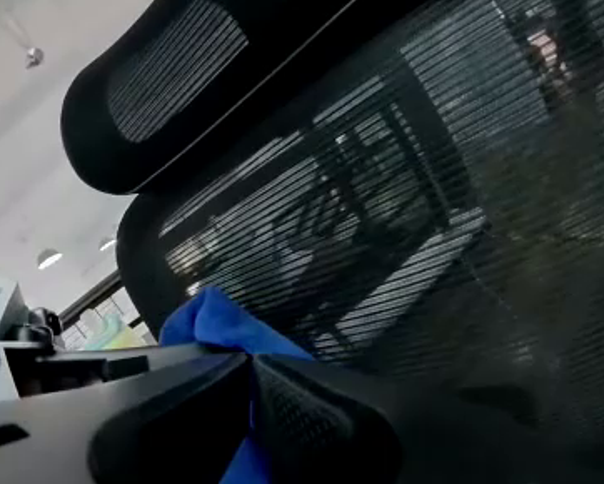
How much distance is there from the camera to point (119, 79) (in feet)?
0.472

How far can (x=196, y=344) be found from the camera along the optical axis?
0.442 ft

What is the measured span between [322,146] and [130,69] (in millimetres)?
162

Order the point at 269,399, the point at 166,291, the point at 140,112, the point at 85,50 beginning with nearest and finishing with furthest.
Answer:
the point at 269,399, the point at 140,112, the point at 166,291, the point at 85,50

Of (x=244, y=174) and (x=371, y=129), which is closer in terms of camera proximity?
(x=371, y=129)

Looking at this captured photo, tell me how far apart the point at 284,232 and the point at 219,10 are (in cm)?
15.1

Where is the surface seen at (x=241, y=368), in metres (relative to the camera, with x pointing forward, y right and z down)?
(0.091, -0.022, 0.049)

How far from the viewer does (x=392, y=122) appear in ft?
0.399

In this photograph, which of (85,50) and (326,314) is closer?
(326,314)

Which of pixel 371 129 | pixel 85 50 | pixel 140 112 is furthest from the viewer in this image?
pixel 85 50

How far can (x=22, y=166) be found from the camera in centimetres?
222.2

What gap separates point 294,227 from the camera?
15.8cm

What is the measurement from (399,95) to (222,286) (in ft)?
0.568

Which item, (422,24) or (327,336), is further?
(327,336)

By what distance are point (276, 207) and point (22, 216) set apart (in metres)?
5.606

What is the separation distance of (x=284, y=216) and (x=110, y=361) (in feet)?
0.426

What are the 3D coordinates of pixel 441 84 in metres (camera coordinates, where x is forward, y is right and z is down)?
(0.105, 0.070, -0.074)

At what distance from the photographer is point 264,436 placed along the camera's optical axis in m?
0.090

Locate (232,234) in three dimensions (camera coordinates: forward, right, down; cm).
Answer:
(17.6, -4.9, -0.5)

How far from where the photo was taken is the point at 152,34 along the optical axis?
134 mm

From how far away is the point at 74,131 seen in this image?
0.143 metres

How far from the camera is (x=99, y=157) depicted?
6.07 inches

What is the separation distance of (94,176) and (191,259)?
0.109 metres
